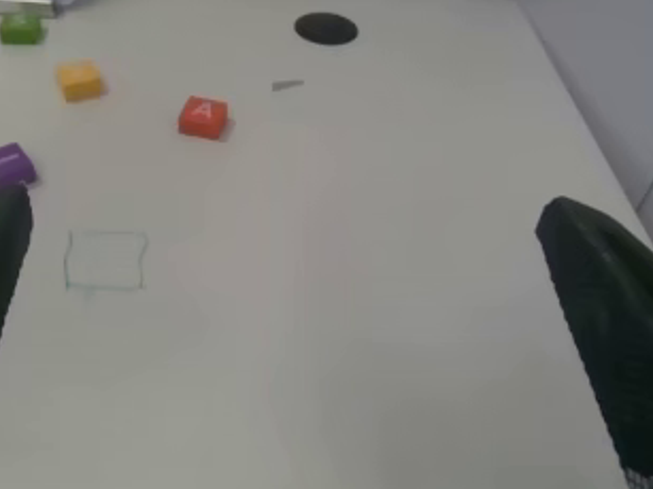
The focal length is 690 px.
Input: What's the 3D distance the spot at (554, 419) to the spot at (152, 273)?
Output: approximately 0.241 m
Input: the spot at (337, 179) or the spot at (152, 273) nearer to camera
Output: the spot at (152, 273)
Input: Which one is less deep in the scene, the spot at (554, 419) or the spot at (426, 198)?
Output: the spot at (554, 419)
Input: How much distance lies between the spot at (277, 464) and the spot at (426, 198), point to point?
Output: approximately 0.231 m
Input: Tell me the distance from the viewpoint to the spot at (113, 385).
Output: approximately 0.357 m
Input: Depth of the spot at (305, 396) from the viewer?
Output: approximately 0.372 m
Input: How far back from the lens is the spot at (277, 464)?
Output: approximately 0.342 m
